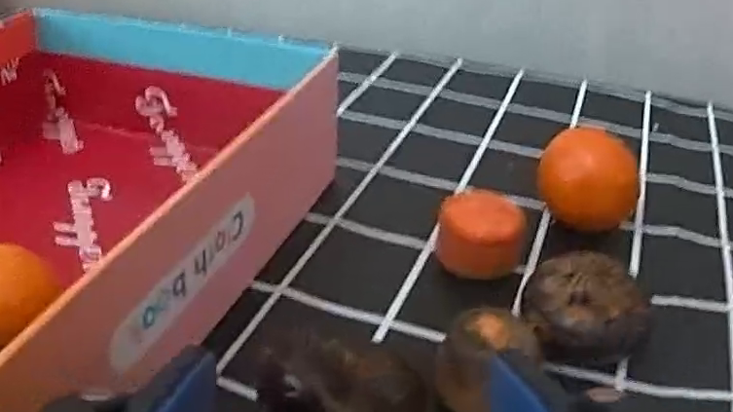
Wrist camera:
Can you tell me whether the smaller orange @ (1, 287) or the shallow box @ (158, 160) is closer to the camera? The smaller orange sits closer.
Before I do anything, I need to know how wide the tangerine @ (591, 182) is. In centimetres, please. I'd estimate 3.9 cm.
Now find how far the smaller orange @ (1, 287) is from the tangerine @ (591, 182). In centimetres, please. I'd say 20.2 cm.
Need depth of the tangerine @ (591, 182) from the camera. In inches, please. Roughly 10.2 in.
